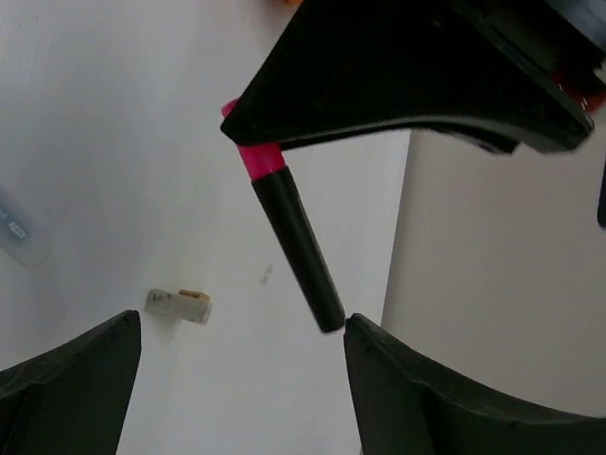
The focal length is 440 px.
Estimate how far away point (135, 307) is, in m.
0.389
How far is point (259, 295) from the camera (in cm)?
51.0
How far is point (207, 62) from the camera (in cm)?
42.7
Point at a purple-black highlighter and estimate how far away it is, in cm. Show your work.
Pixel: (272, 179)
Opposite edges: (258, 145), (330, 331)
Apparent size = sqrt((330 - 258)^2 + (331 - 145)^2) = 199 px
Real size: about 8.3 cm
Distance = focal length * real size / apparent size = 440 * 8.3 / 199 = 18.4 cm
